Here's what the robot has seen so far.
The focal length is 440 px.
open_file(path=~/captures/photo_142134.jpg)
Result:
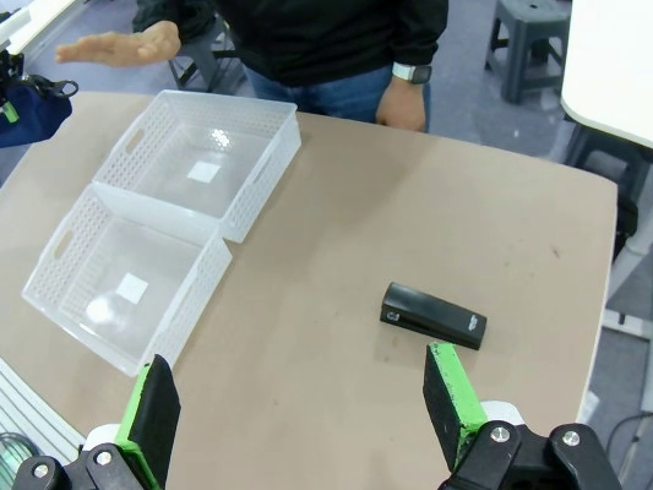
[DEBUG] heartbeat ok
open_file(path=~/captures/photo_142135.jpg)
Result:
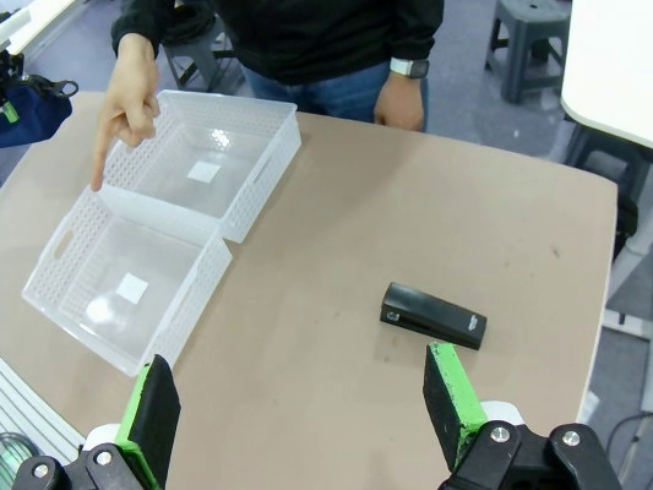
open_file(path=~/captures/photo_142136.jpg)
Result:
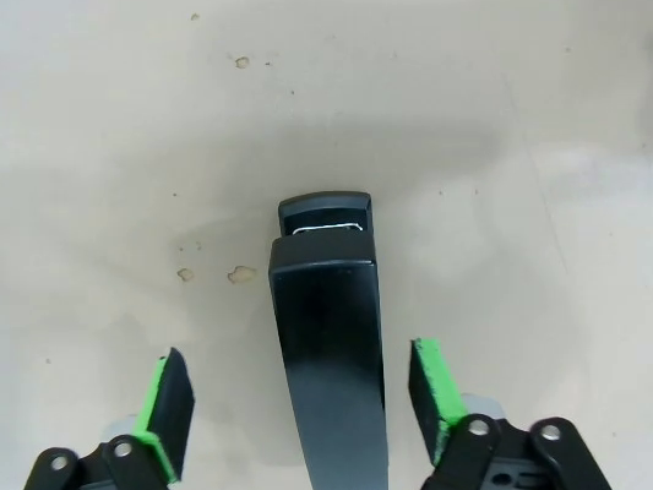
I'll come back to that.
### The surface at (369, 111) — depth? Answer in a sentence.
I'd say 15.0 centimeters.

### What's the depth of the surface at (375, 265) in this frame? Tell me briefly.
About 10.7 centimeters from the camera.

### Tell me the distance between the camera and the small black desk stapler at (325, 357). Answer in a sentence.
I'd say 11.6 centimeters.

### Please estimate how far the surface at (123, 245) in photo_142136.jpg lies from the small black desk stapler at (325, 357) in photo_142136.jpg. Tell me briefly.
Somewhere around 9.7 centimeters.

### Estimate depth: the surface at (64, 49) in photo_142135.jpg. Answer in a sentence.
I'd estimate 310.6 centimeters.

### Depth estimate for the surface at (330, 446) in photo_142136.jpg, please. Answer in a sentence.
The depth is 13.3 centimeters.

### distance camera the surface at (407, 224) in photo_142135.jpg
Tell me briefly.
Approximately 56.3 centimeters.

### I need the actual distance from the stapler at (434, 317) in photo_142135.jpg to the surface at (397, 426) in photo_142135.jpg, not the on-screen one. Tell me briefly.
Around 12.4 centimeters, point to point.

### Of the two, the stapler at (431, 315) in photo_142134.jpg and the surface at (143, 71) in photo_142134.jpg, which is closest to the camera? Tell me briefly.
Closer: the stapler at (431, 315) in photo_142134.jpg

